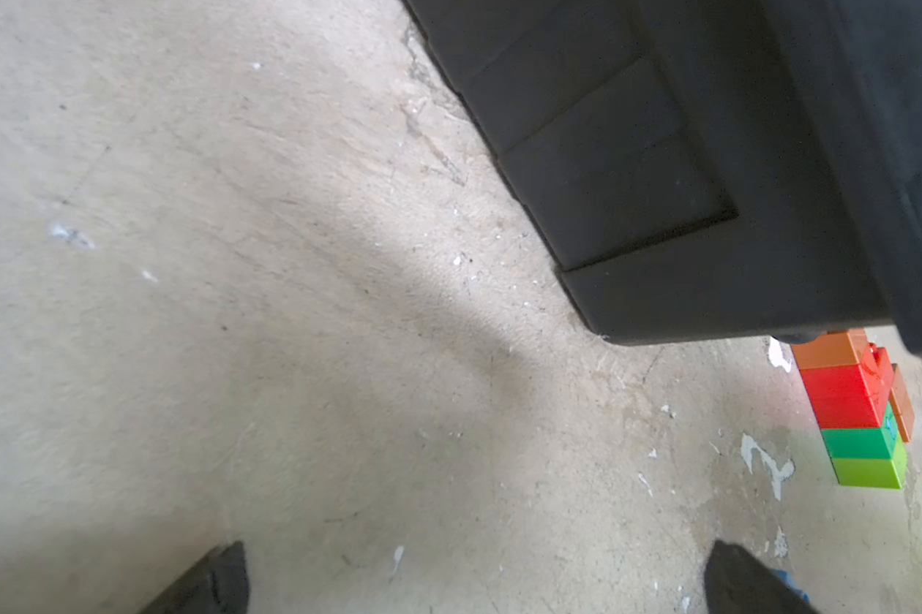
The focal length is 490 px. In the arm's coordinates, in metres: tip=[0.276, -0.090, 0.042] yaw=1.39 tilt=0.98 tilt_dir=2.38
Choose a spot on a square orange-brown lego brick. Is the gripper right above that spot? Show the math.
Square orange-brown lego brick: pixel (840, 349)
Spot straight below the gripper: (393, 551)
Gap right in the image ~ 0.273 m
Gap up in the image ~ 0.076 m
Image right, in the arm's axes = (cos(yaw), sin(yaw)) = (cos(1.39), sin(1.39)) = (0.180, 0.984)
Image up, in the arm's axes = (-sin(yaw), cos(yaw)) = (-0.984, 0.180)
Move = gap right * image right + gap up * image up = 0.273 * (0.180, 0.984) + 0.076 * (-0.984, 0.180) = (-0.026, 0.282) m
Goal = tip + move = (0.276, -0.090) + (-0.026, 0.282) = (0.250, 0.192) m
Length of the move = sqrt((-0.026)**2 + 0.282**2) = 0.283 m
Lined up (within 0.02 m)? 0.283 >= 0.02, so no
